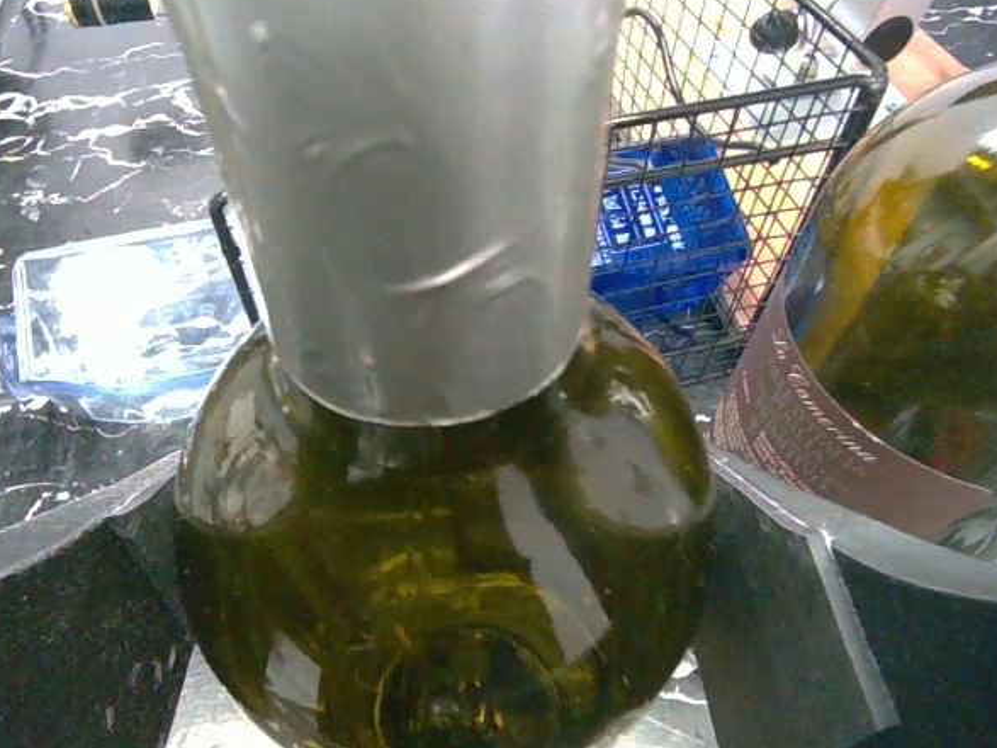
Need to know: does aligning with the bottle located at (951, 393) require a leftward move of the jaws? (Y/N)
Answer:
N
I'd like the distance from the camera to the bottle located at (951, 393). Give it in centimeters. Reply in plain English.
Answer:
The bottle located at (951, 393) sits about 11.9 centimeters away.
